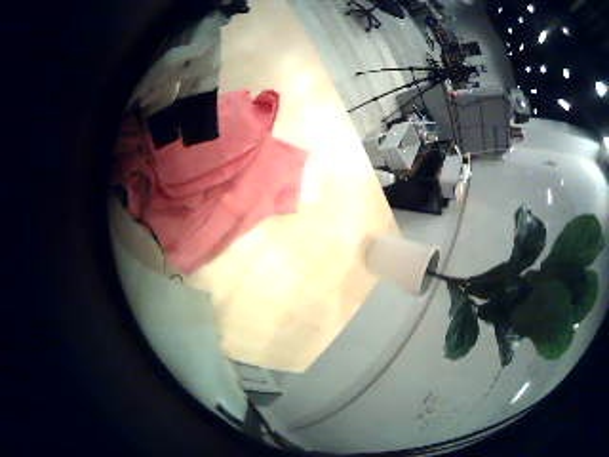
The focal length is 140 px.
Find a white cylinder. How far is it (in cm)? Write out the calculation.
Position in the image: (398, 259)
Edge pixels: (392, 279), (408, 240)
Apparent span = √((408 − 392)² + (279 − 240)²) = 42 px
Actual span ≈ 13.5 cm
Depth = focal length × actual span / apparent span = 140 × 13.5 / 42 = 45.0 cm
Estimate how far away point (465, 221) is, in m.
1.08
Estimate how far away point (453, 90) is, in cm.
142.2
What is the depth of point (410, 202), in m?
1.43
